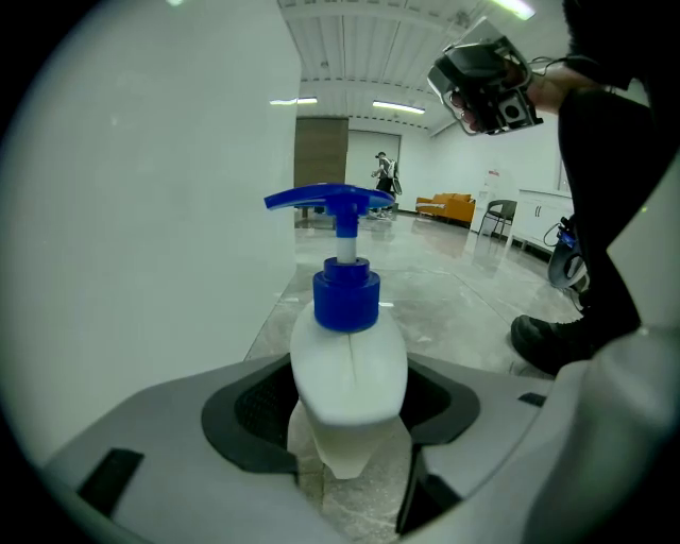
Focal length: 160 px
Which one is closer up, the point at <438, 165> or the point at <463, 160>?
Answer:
point at <463, 160>
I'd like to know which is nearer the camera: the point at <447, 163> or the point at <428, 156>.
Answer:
point at <447, 163>
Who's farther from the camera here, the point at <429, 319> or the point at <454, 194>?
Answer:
point at <454, 194>
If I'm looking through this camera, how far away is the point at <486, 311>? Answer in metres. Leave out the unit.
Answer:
0.32
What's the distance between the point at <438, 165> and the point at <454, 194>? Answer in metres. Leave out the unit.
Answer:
2.02
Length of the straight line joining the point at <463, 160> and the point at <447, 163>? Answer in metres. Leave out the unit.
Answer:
0.77
